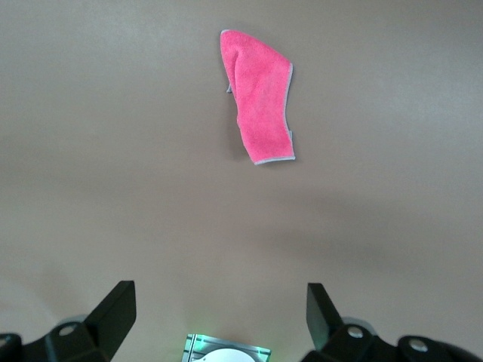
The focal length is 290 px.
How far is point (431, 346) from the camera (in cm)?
9.3
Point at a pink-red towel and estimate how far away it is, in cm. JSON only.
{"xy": [259, 72], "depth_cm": 48.9}
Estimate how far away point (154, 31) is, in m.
0.492
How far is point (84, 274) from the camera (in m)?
0.621
